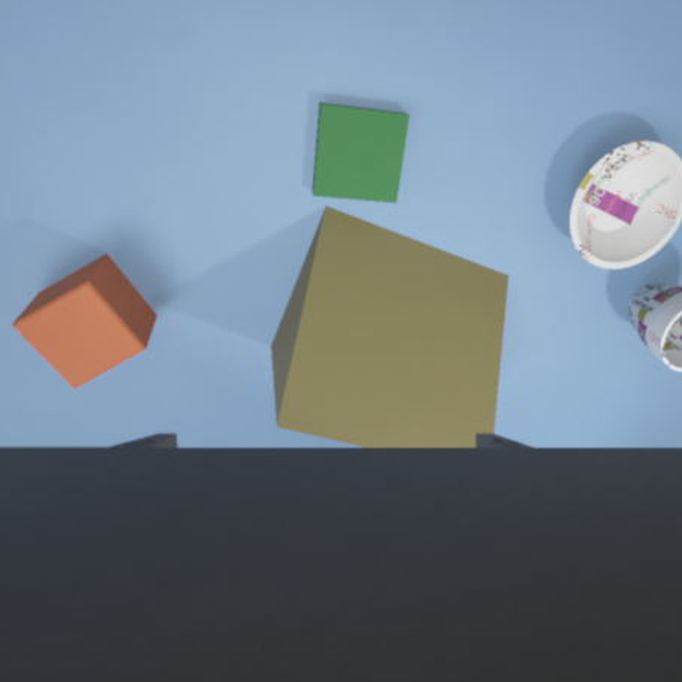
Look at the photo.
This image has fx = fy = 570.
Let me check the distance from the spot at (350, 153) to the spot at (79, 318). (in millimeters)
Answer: 175
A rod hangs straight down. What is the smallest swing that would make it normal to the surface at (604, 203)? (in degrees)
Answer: 0
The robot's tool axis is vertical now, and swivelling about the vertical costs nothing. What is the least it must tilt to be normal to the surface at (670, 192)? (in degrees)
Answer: 50
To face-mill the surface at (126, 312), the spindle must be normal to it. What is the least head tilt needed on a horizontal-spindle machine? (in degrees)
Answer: 1
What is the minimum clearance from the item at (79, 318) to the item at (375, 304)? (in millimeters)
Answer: 75
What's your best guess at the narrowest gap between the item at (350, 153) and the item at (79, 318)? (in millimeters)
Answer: 123
